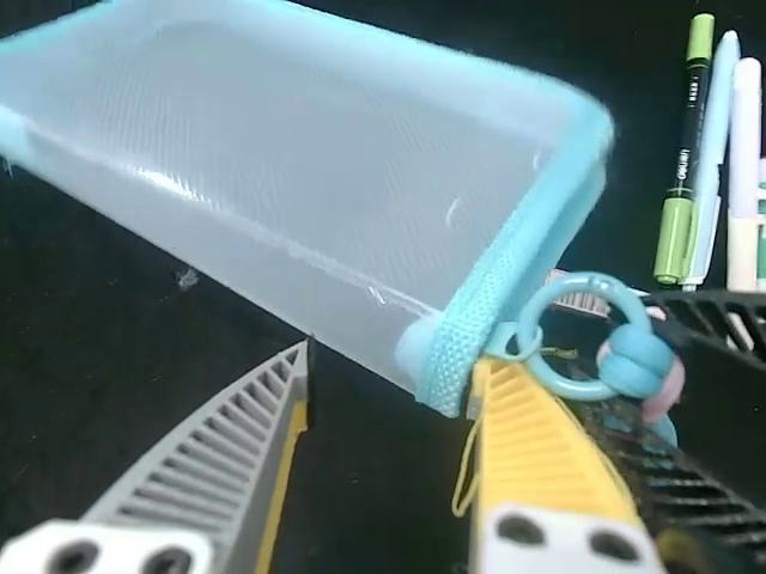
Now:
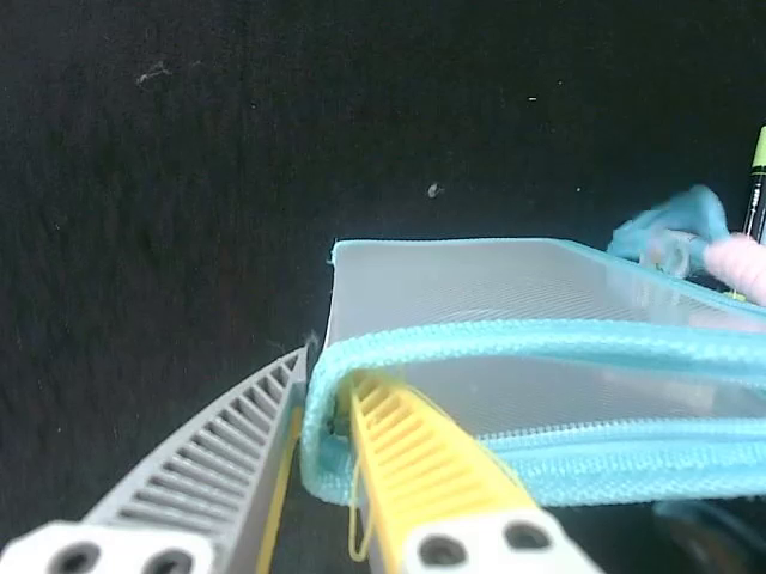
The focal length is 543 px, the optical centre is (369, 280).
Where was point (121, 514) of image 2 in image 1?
on the gripper
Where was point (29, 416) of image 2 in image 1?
out of view
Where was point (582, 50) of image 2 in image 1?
out of view
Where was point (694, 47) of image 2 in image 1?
out of view
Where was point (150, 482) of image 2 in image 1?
on the gripper
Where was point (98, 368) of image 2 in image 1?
out of view
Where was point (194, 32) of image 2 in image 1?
out of view
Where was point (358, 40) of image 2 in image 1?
out of view
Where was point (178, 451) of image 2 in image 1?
on the gripper
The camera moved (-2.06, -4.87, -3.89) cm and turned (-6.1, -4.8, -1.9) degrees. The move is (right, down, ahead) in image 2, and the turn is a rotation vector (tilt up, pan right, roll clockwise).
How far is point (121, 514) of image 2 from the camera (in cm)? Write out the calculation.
Match in image 1: it moves with the camera, so can't triangulate
Depth by eye ≈ 8.0 cm
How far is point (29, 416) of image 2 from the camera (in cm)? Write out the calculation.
Match in image 1: out of view, so can't triangulate
Depth by eye ≈ 29.8 cm
